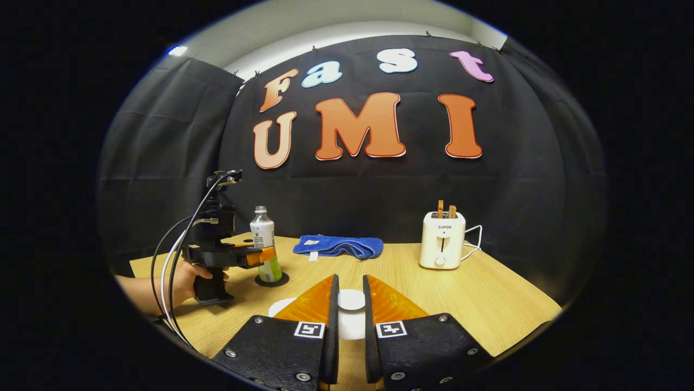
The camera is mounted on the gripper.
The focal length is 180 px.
In camera coordinates, point (x=315, y=114) has a depth of 69.1 centimeters.
Point (x=419, y=184) and point (x=364, y=103) are 43.4 centimeters apart.
The real-world distance between point (x=315, y=114) and point (x=254, y=210) is approximately 63.7 centimeters.
From the viewpoint of this photo, point (x=254, y=210) is 83.4 centimeters away.
The depth of point (x=462, y=136) is 48.2 centimeters.
Of point (x=239, y=155) and point (x=376, y=147), the camera is farther from point (x=239, y=155).
Taking depth into account, point (x=462, y=136) and point (x=376, y=147) are 33.7 centimeters apart.
Seen from the camera, point (x=364, y=103) lies at a depth of 60.9 centimeters.
